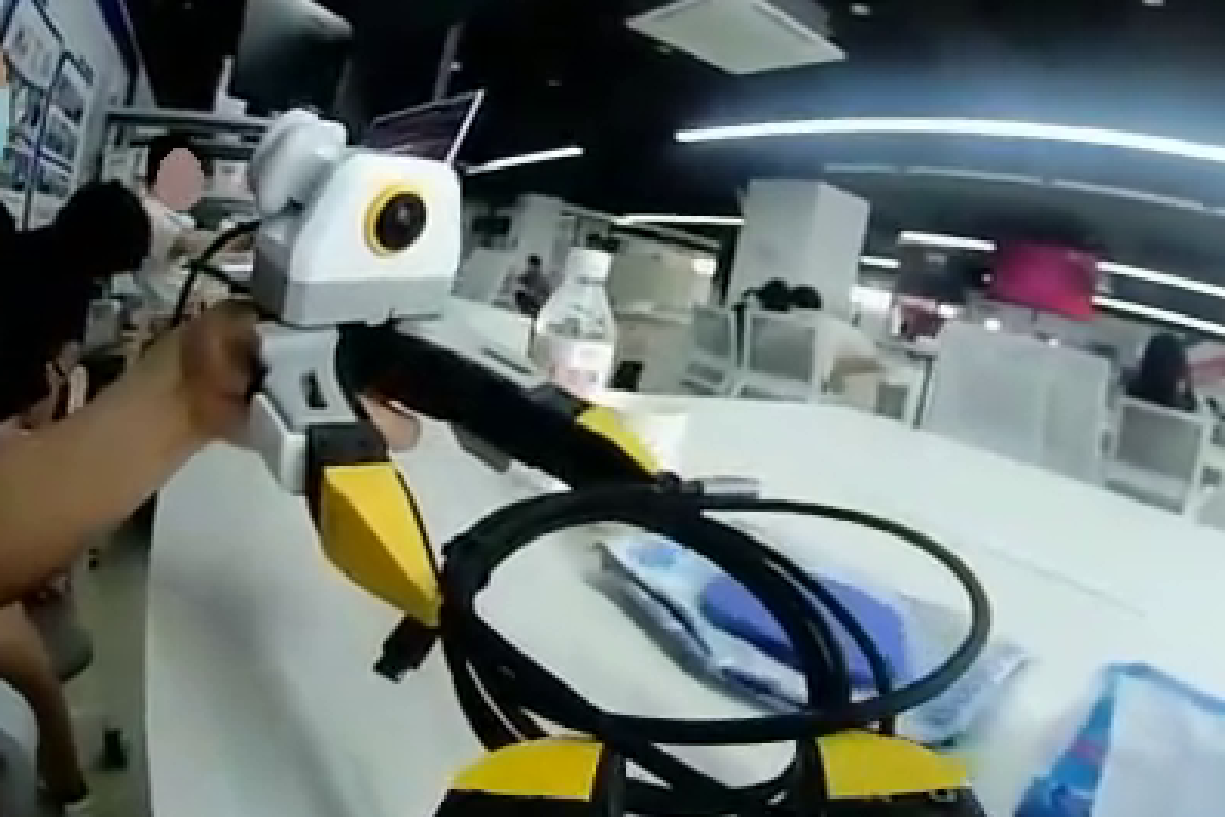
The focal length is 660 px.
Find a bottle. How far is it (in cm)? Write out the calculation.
Location: (572, 340)
Opposite edges: (535, 322), (612, 322)
Apparent size = 612 − 535 = 77 px
True size ≈ 5.7 cm
Depth = focal length × true size ÷ apparent size = 660 × 5.7 ÷ 77 = 48.9 cm
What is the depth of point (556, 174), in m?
5.457
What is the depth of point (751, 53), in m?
3.445
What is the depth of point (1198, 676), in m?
0.318
